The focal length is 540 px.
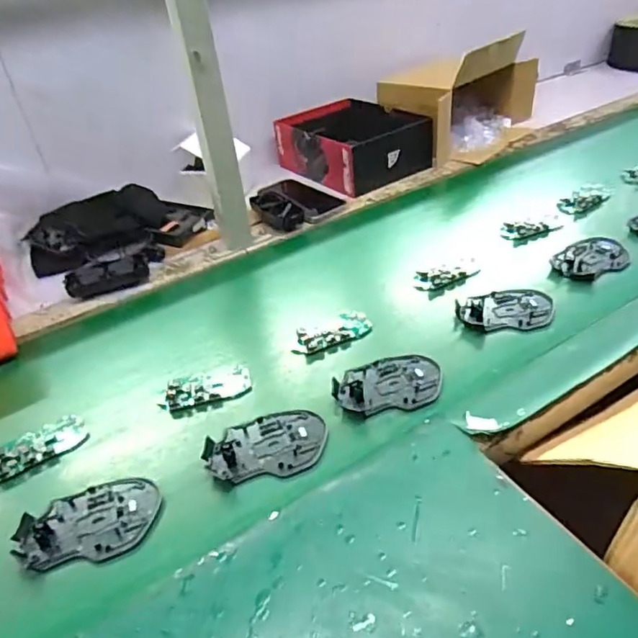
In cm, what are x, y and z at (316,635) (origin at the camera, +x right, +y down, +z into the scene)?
(-0.2, 22.2, 38.1)

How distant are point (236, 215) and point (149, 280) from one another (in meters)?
0.152

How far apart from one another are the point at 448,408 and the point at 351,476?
4.79 inches

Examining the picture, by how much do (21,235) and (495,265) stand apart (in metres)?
0.743

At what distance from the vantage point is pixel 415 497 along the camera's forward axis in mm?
456

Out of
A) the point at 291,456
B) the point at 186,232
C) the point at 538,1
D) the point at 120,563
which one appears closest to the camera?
the point at 120,563

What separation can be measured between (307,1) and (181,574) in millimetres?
1078

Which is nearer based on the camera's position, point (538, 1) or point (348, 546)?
point (348, 546)

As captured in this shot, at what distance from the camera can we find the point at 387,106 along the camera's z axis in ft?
3.420

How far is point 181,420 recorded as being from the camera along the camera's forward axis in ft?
1.842

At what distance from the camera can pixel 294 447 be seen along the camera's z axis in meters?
0.513

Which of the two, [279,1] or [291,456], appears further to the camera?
[279,1]

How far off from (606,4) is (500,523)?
1.467 meters

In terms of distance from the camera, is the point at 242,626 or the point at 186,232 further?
the point at 186,232

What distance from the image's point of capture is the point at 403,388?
0.561 metres

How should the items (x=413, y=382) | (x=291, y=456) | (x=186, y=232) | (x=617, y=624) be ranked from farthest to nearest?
(x=186, y=232) → (x=413, y=382) → (x=291, y=456) → (x=617, y=624)

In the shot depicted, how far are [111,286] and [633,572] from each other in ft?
2.185

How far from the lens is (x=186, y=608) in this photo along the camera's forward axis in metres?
0.399

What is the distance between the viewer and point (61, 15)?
81.5 centimetres

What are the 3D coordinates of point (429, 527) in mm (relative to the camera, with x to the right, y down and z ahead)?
(89, 168, 437)

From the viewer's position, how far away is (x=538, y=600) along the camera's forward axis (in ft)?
1.271

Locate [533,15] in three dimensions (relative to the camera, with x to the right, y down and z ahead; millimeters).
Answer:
(532, -752, 1343)

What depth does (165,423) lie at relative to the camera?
56.0cm
